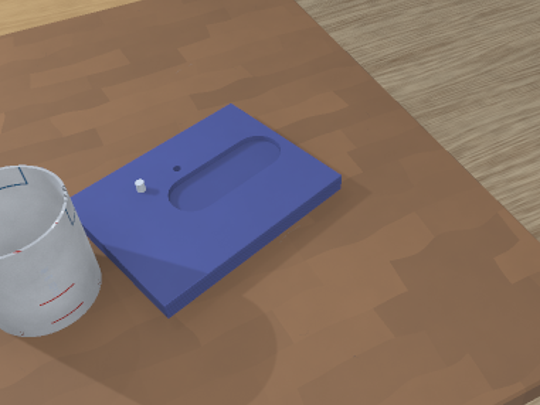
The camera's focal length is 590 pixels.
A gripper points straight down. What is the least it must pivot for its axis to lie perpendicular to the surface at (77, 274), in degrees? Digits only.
89
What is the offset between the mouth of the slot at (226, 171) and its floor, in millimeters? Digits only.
6
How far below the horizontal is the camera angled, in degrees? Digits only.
46
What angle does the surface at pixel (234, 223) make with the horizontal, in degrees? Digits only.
0
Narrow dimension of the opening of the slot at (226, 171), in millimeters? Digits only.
42
